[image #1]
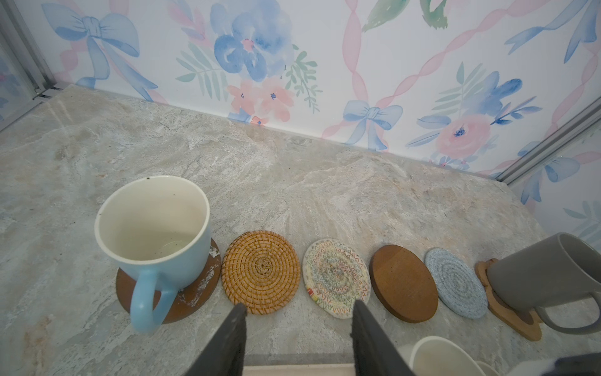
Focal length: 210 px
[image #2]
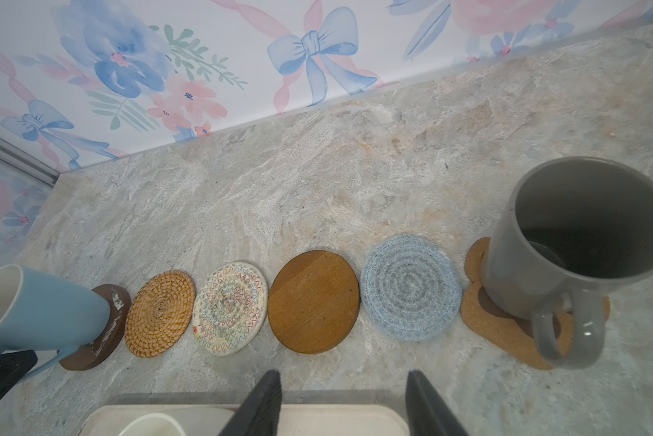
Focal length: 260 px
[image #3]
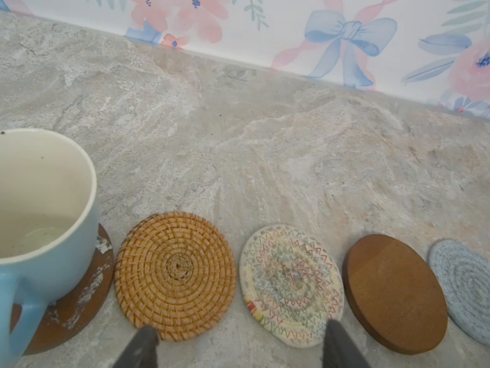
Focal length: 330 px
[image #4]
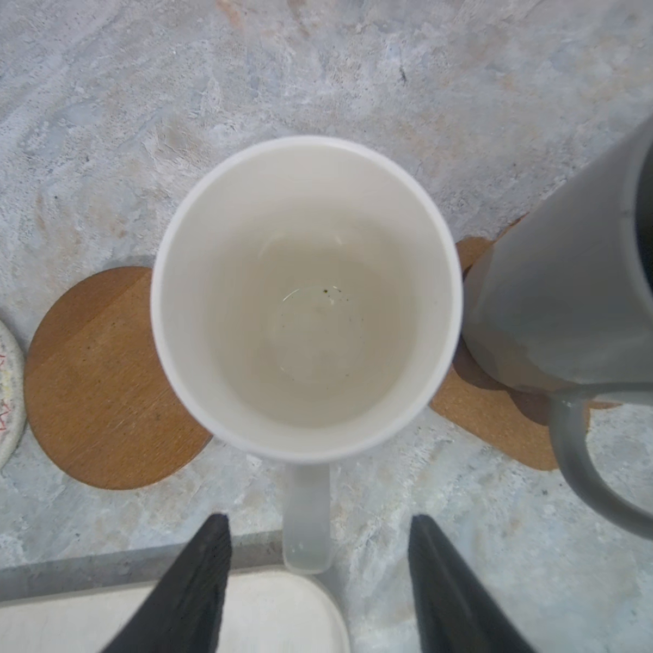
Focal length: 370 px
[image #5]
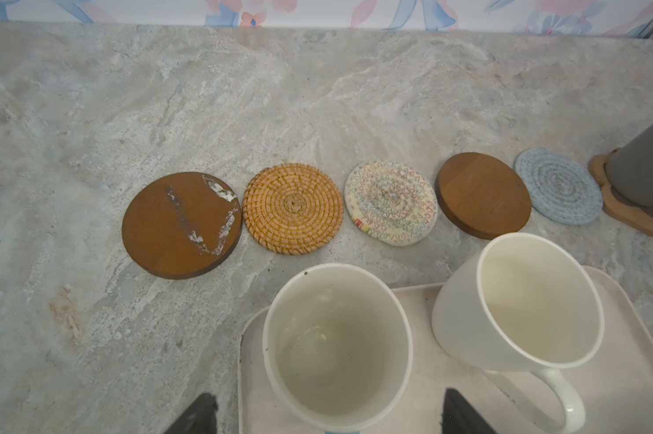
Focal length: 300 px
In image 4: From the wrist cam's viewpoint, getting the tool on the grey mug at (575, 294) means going up.
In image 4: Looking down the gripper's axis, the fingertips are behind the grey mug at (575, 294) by 1.2 in.
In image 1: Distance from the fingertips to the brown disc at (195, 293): 7.7 in.
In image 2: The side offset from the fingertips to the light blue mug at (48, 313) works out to 12.8 in left.
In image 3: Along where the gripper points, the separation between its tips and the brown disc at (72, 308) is 4.5 in.
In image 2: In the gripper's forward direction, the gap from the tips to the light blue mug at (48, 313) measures 6.6 in.
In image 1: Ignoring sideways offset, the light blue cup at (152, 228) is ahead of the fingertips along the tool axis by 5.1 in.
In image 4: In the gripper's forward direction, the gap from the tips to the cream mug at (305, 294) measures 4.8 in.
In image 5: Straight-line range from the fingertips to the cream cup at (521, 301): 8.2 in.
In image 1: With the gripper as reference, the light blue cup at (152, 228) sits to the left.
